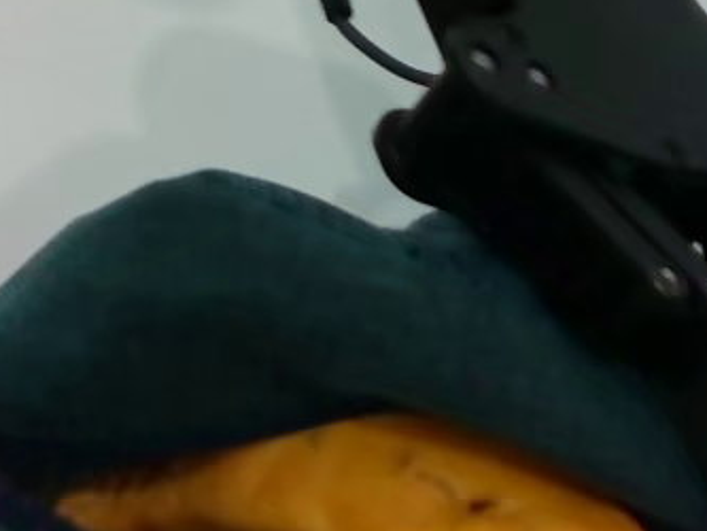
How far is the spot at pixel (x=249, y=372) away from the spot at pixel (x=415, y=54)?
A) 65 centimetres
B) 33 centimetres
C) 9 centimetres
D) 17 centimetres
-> B)
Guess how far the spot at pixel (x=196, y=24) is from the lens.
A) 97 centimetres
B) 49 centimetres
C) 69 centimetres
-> B)
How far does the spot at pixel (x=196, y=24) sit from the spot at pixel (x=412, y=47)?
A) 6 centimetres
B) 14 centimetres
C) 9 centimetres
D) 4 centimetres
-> C)
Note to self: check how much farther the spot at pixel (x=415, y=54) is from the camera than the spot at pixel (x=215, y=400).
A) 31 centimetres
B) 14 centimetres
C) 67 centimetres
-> A)
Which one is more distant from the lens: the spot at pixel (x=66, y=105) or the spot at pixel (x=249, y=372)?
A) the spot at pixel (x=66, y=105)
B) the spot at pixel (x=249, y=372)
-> A)
